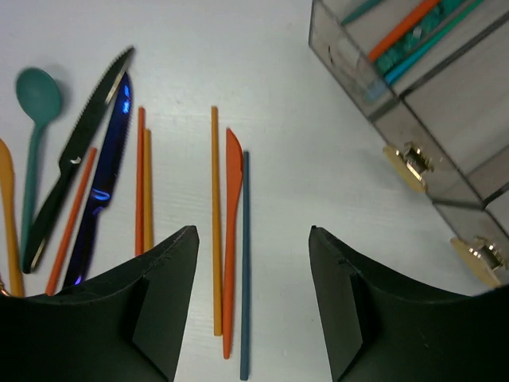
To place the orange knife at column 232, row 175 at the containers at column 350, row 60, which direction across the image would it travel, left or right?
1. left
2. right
2.
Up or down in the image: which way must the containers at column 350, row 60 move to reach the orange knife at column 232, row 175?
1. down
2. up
1.
